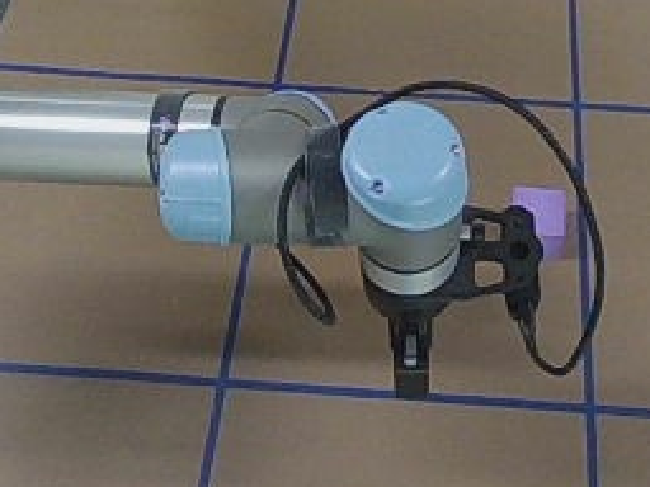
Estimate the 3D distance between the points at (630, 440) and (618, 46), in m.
0.54
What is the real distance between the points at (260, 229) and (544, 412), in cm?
53.6
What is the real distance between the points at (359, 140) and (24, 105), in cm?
30.5
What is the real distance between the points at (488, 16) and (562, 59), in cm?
12.3
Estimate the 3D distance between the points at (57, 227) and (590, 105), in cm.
68.7
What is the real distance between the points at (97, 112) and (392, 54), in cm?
61.1
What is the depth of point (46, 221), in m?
1.13
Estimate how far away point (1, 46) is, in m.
1.29
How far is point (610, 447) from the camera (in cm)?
97.9
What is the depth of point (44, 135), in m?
0.71
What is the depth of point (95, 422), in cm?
99.4
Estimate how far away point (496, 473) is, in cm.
96.5
